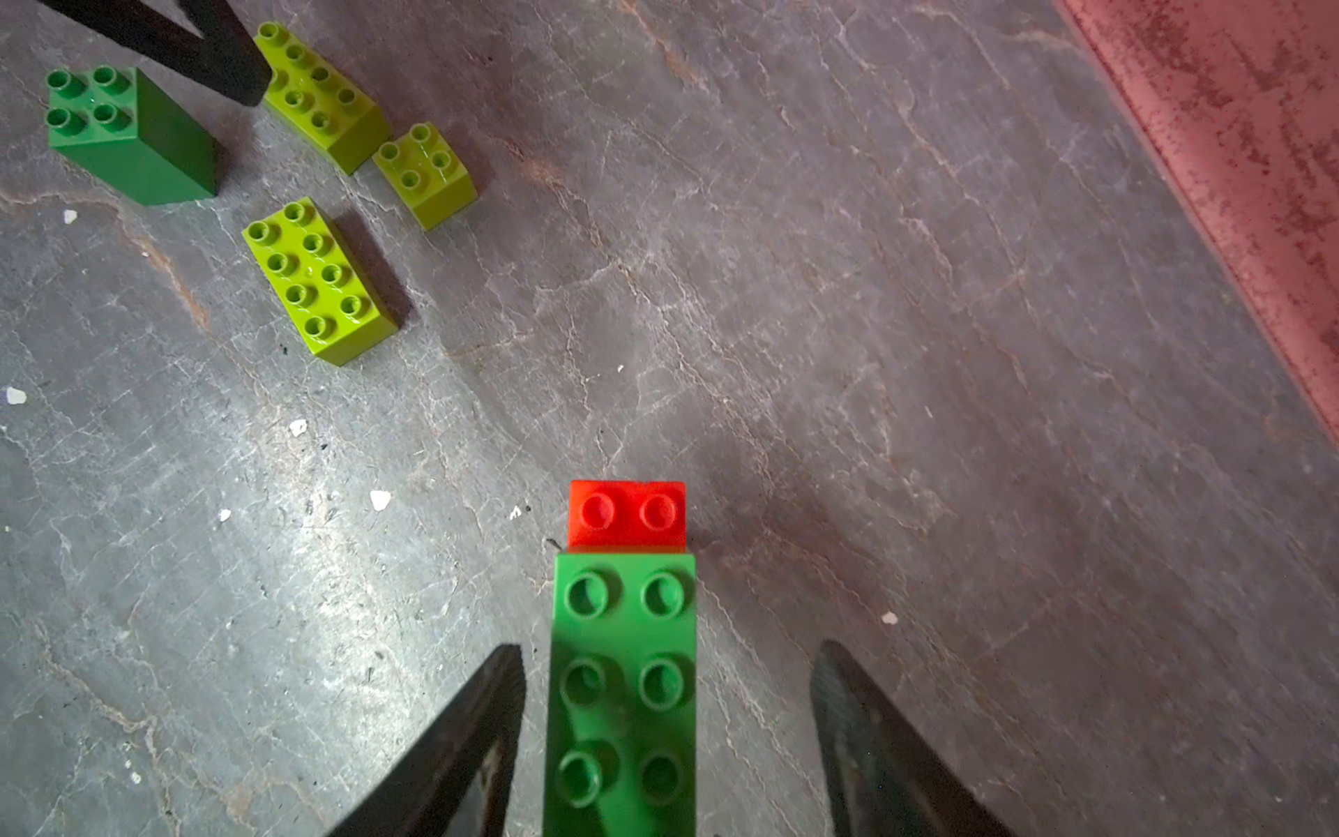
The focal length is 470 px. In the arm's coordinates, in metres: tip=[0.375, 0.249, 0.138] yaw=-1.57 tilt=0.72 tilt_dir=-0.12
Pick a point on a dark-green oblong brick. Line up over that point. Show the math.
Dark-green oblong brick: pixel (623, 674)
Where the gripper would land: (663, 672)
Error right in the picture: about -0.008 m
Error up in the picture: about -0.001 m
Picture right, in the arm's axes = (cos(yaw), sin(yaw)) = (cos(-1.57), sin(-1.57)) = (0.001, -1.000)
Picture up, in the arm's axes = (-sin(yaw), cos(yaw)) = (1.000, 0.001)
Move = error right * picture right + error up * picture up = -0.008 * (0.001, -1.000) + (-0.001) * (1.000, 0.001) = (-0.001, 0.008) m
Target = tip + move = (0.375, 0.249) + (-0.001, 0.008) = (0.374, 0.257) m
Distance to move = sqrt((-0.001)^2 + 0.008^2) = 0.008 m
Lined up before the move (within 0.02 m)? 0.008 < 0.02, so yes
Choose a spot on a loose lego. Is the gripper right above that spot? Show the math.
Loose lego: pixel (319, 280)
Where the gripper would land: (663, 672)
Error right in the picture: about -0.143 m
Error up in the picture: about 0.125 m
Picture right, in the arm's axes = (cos(yaw), sin(yaw)) = (cos(-1.57), sin(-1.57)) = (0.001, -1.000)
Picture up, in the arm's axes = (-sin(yaw), cos(yaw)) = (1.000, 0.001)
Move = error right * picture right + error up * picture up = -0.143 * (0.001, -1.000) + 0.125 * (1.000, 0.001) = (0.125, 0.143) m
Target = tip + move = (0.375, 0.249) + (0.125, 0.143) = (0.500, 0.392) m
Distance to move = sqrt(0.125^2 + 0.143^2) = 0.190 m
Lined up (within 0.02 m)? 0.190 >= 0.02, so no
